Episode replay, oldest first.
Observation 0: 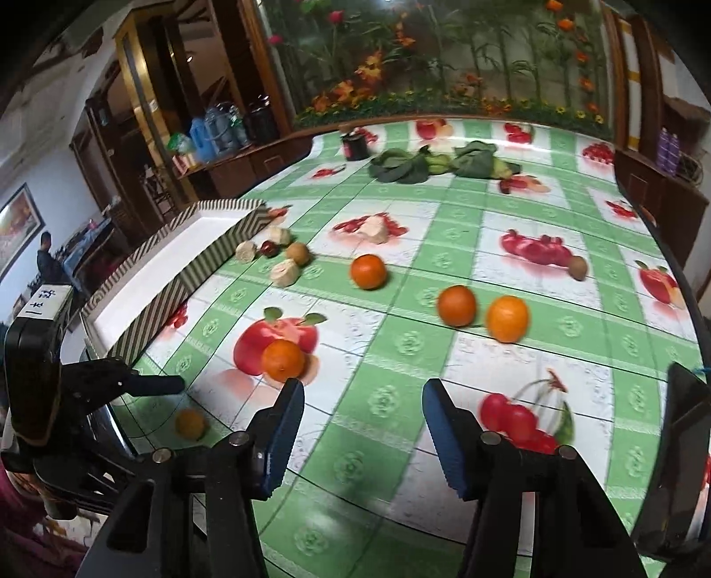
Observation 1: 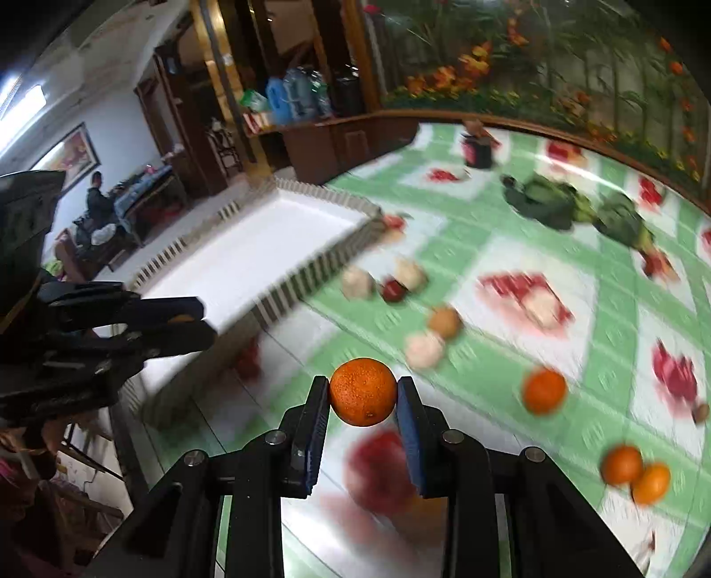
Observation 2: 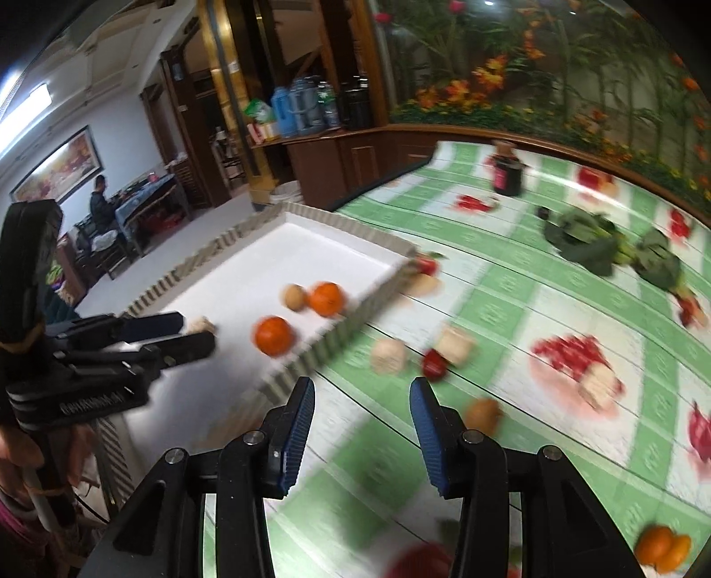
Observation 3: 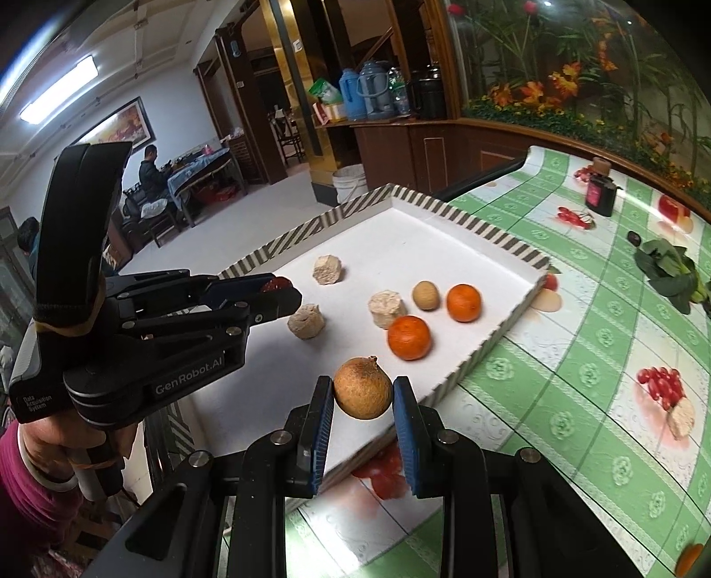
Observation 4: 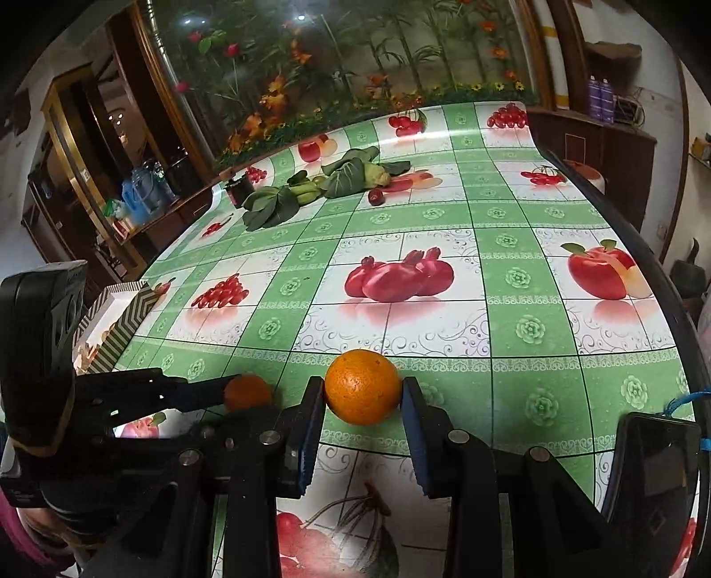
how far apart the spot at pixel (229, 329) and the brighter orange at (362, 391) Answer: Straight line: 18.2 centimetres.
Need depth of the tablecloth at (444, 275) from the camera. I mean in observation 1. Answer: I'd say 25.7 centimetres.
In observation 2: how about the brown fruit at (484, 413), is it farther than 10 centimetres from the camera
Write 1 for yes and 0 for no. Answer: 1
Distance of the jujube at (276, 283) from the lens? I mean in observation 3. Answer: Its depth is about 18.3 centimetres.
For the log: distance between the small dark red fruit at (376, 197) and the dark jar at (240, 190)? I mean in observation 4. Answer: The distance is about 35.0 centimetres.
